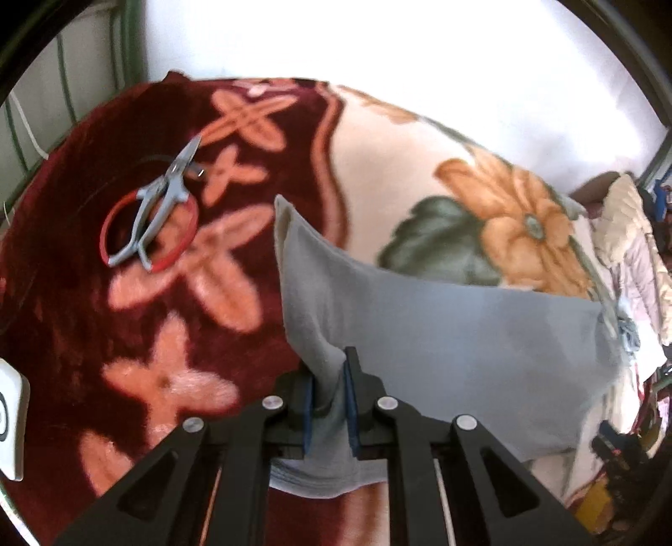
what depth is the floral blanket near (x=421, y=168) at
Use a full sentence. The floral blanket near (x=421, y=168) sits 0.358 m from the camera.
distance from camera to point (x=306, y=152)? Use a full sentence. Seen from the camera, point (x=306, y=152) lies at a depth of 0.311 m.
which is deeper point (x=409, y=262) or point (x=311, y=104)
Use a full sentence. Ranking point (x=409, y=262) and point (x=311, y=104) by depth, the farther comes out as point (x=311, y=104).
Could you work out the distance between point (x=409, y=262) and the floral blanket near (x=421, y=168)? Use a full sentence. Taking depth into account, point (x=409, y=262) and the floral blanket near (x=421, y=168) are 0.199 m apart.
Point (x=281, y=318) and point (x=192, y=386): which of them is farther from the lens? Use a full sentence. Comparing point (x=192, y=386) and point (x=281, y=318), the more distant object is point (x=281, y=318).
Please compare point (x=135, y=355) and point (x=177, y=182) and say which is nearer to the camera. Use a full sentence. Between point (x=135, y=355) and point (x=177, y=182), the one that comes first in depth is point (x=135, y=355).
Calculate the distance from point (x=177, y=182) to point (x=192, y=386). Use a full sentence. As the crow flies, point (x=177, y=182) to point (x=192, y=386) is 0.215 m.
